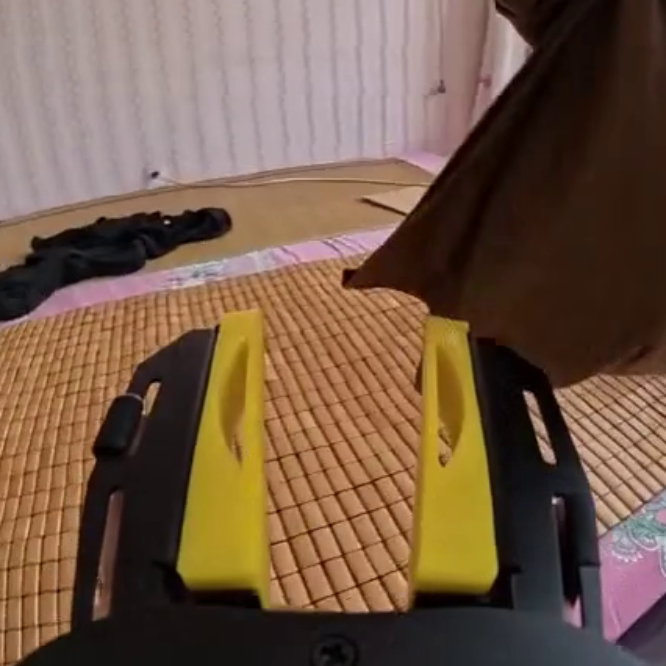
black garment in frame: yes
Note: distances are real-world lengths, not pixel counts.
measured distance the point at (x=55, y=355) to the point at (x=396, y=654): 87.3cm
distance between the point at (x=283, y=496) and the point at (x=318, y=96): 184.8cm
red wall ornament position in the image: not in frame
